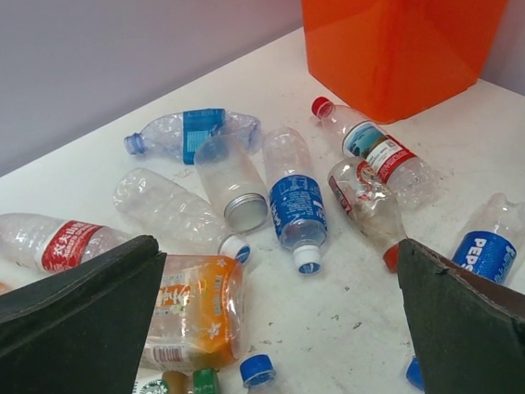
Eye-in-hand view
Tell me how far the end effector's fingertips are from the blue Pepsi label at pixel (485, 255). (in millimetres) 328 mm.
